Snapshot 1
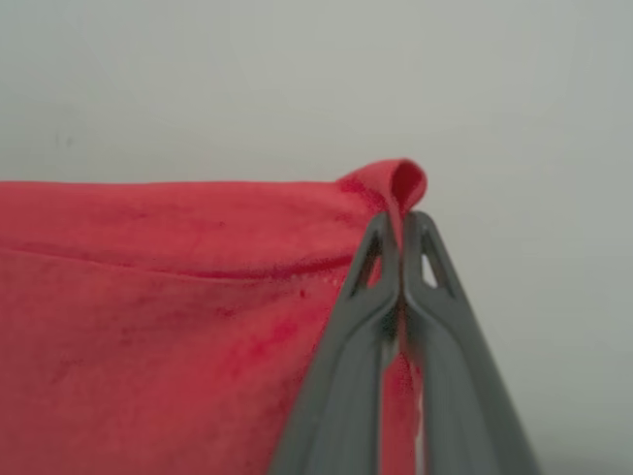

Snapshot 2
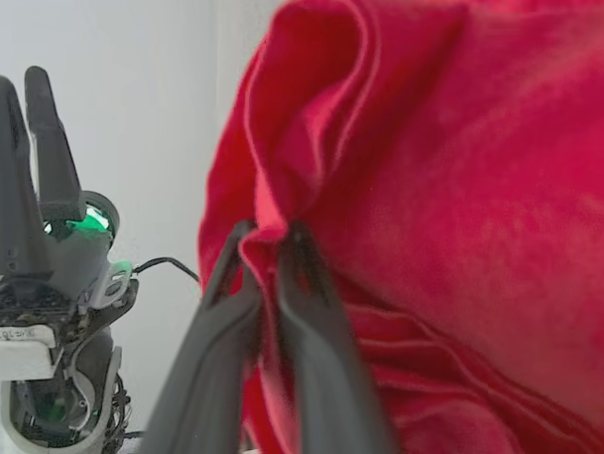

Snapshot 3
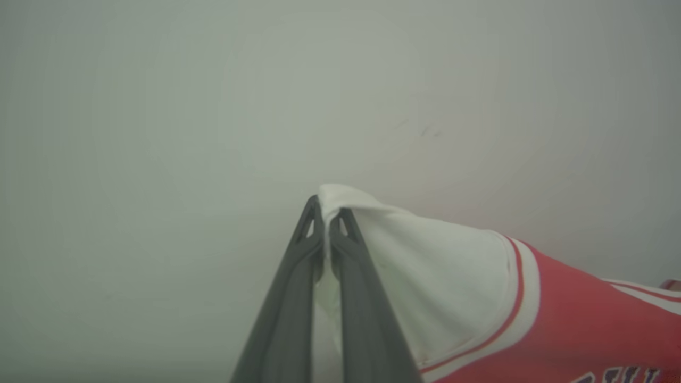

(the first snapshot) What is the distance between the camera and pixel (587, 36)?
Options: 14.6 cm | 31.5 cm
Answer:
31.5 cm
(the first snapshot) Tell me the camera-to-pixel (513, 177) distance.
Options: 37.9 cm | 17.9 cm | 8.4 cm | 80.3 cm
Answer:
37.9 cm
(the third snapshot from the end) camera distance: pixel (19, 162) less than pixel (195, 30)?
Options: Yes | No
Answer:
No
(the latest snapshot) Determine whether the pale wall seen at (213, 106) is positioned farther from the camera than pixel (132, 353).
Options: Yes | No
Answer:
No
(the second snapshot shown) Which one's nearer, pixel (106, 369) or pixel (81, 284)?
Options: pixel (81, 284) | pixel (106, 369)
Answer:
pixel (81, 284)
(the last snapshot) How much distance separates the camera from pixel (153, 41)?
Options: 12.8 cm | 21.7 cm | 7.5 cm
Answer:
21.7 cm
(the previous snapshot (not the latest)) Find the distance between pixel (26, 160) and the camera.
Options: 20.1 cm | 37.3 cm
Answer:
20.1 cm
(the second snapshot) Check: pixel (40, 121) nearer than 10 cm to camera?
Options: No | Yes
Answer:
No
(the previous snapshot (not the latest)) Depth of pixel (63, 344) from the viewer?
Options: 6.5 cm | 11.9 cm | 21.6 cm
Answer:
21.6 cm
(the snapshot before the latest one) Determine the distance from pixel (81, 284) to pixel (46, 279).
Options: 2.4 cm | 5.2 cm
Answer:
2.4 cm
